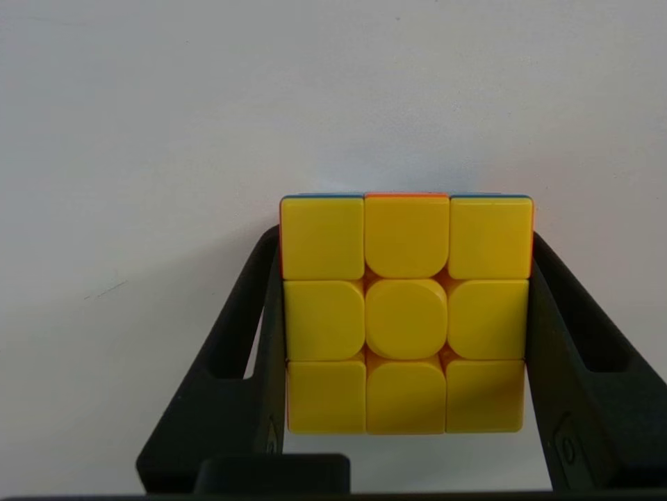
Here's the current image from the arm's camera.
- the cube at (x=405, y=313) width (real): 2.0 centimetres
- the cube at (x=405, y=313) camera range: 11.1 centimetres
